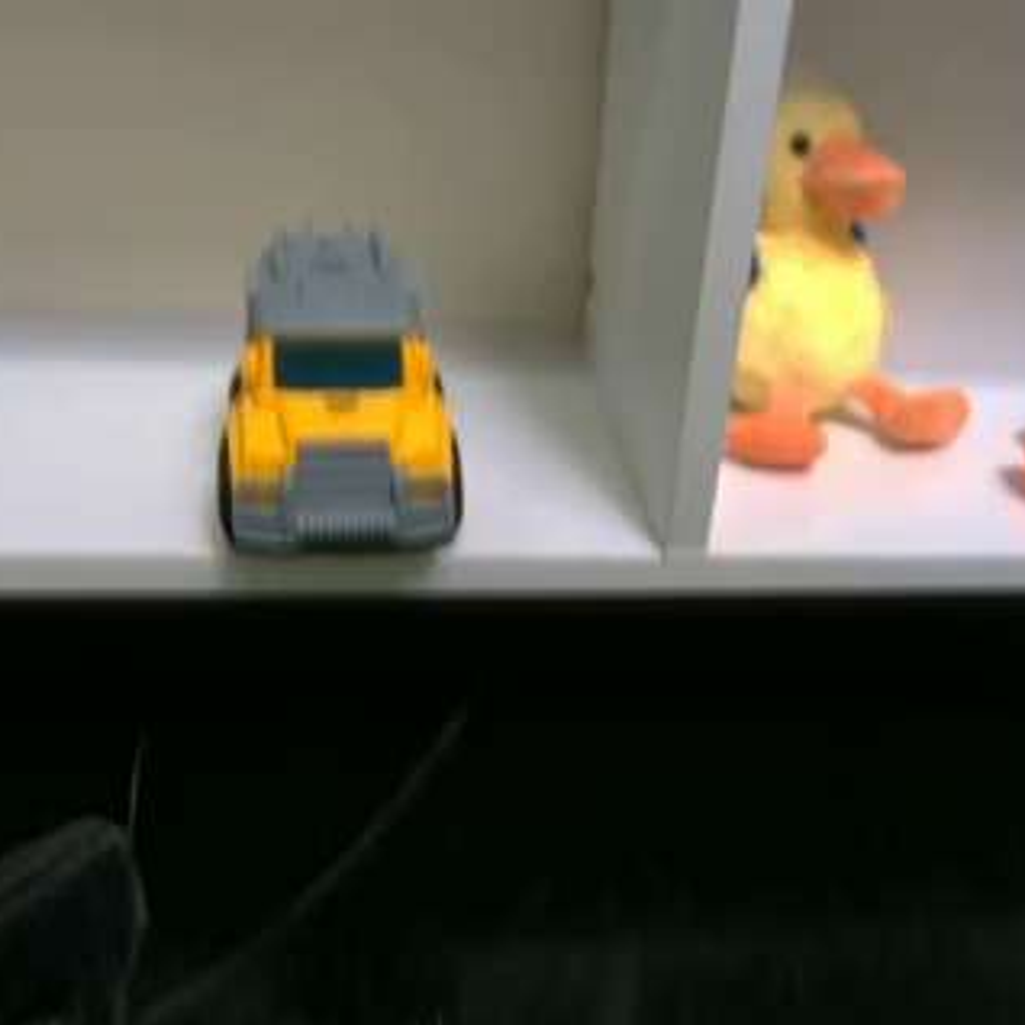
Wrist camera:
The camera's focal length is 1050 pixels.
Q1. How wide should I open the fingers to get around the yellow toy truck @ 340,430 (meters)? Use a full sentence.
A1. From the image, the width of the yellow toy truck @ 340,430 is estimated at 0.055 meters.

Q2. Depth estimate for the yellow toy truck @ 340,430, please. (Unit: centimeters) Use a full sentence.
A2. The yellow toy truck @ 340,430 lies at roughly 26.1 centimeters from the camera.

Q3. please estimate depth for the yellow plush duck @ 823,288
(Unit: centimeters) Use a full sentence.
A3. The yellow plush duck @ 823,288 is at a depth of 35.3 centimeters.

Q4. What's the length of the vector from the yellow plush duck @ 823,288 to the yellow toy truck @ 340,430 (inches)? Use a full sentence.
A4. The distance separating the yellow plush duck @ 823,288 and the yellow toy truck @ 340,430 is roughly 7.1 inches.

